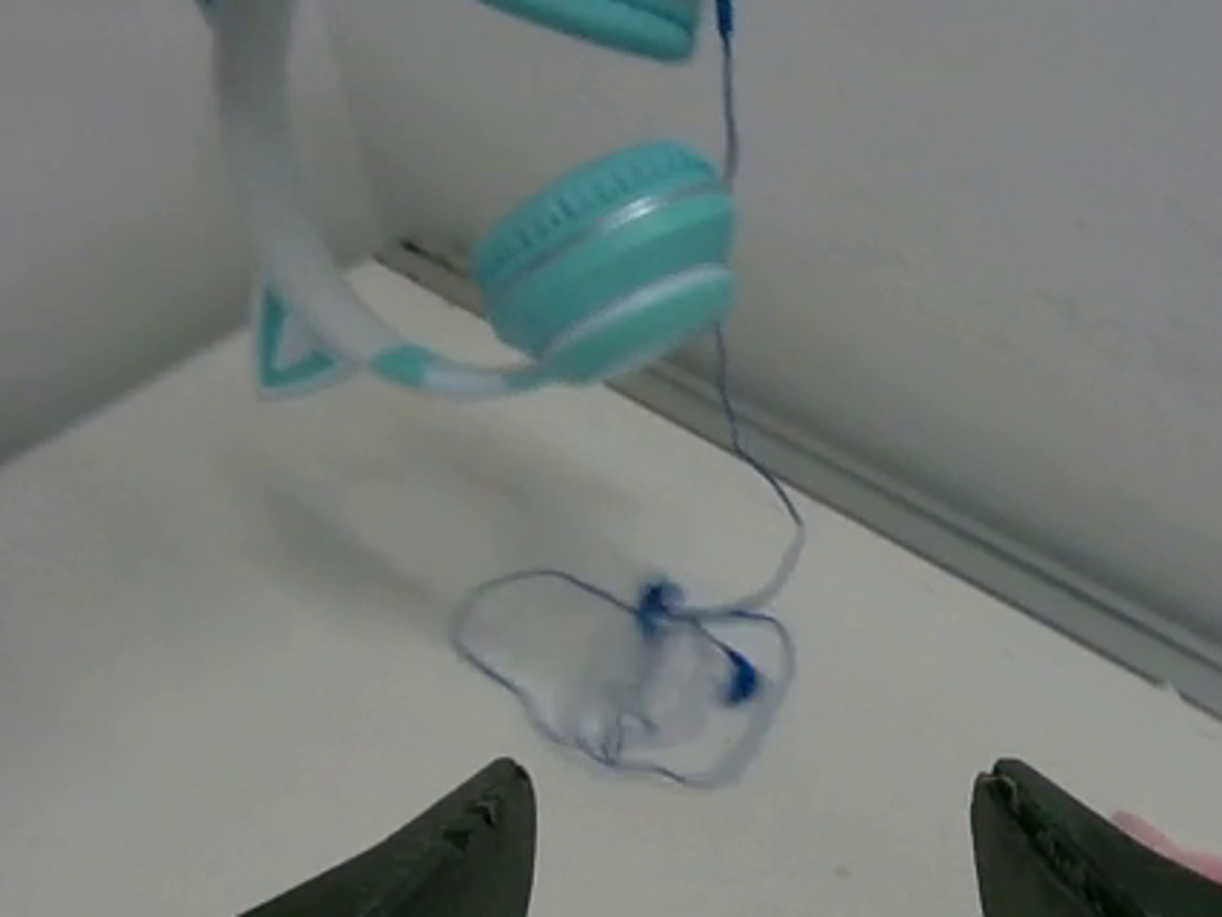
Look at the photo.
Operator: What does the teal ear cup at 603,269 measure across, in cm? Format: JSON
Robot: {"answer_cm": 5.7}
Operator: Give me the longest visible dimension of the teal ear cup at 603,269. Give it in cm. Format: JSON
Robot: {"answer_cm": 8.1}
